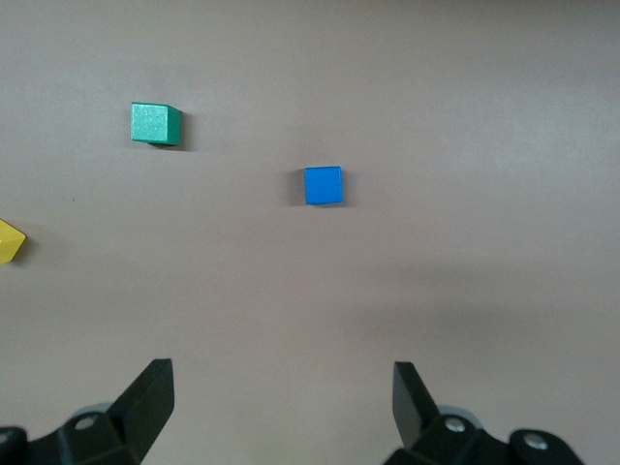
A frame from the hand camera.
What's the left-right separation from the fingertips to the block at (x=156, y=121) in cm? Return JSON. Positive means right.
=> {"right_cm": -19.0}
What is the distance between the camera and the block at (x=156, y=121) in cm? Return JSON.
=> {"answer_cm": 48.7}
